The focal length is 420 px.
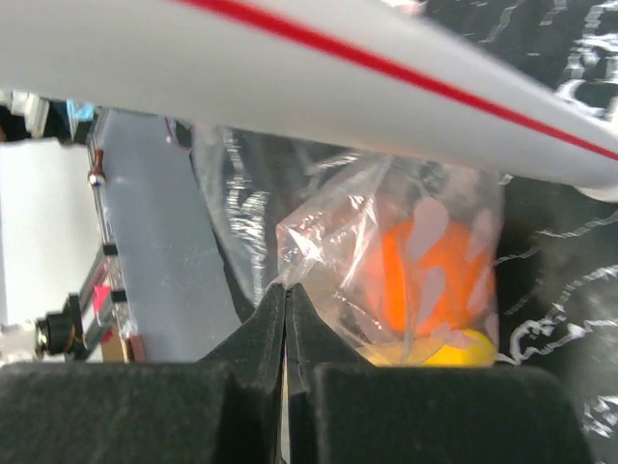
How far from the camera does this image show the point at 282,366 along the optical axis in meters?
0.08

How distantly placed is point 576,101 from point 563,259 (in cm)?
9.1

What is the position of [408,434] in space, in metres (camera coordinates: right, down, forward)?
(0.007, 0.015, 0.031)

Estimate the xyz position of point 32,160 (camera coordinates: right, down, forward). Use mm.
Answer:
(-1577, -404, 2302)

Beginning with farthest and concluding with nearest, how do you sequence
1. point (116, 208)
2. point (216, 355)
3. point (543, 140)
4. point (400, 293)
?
1. point (116, 208)
2. point (400, 293)
3. point (543, 140)
4. point (216, 355)

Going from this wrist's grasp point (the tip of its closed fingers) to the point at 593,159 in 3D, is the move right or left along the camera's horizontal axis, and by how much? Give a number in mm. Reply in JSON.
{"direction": "right", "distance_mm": 102}

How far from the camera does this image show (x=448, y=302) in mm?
220

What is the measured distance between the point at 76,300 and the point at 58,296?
122.0cm

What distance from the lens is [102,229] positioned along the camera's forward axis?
3.164ft

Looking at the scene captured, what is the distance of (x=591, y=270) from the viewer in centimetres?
23.9

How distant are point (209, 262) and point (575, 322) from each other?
1.426 feet

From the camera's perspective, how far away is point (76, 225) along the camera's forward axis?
7.389 ft

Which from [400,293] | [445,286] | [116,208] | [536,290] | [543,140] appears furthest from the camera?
[116,208]

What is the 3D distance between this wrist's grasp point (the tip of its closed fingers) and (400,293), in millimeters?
69

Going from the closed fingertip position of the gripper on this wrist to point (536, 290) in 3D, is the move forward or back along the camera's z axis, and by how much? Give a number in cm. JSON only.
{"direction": "forward", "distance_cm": 11.2}

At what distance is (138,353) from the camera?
74.2 cm

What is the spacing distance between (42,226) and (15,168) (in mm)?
391

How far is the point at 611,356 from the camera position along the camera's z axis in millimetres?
231

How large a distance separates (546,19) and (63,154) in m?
2.71

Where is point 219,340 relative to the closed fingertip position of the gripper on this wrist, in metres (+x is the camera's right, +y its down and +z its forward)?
(-0.110, 0.123, 0.398)

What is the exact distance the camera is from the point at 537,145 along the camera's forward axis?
11.3 cm

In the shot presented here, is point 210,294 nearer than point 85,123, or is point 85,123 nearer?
point 210,294

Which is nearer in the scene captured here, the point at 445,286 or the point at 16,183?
the point at 445,286

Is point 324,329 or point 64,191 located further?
point 64,191

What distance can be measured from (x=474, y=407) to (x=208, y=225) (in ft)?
1.84

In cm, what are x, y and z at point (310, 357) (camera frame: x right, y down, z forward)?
(0.0, 2.5, 8.3)

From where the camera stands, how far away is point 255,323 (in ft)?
0.34
